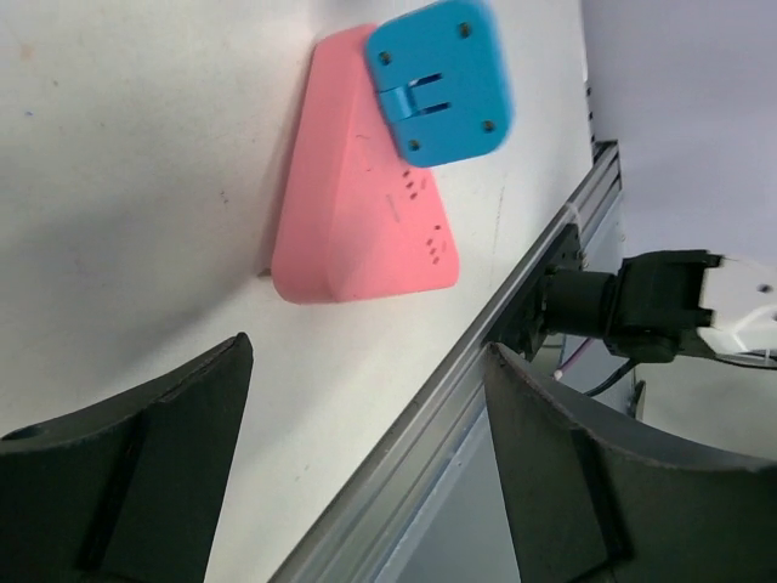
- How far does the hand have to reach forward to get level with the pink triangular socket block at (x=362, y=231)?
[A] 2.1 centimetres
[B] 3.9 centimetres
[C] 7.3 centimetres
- [C] 7.3 centimetres
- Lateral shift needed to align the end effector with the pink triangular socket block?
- Left: 0.6 centimetres
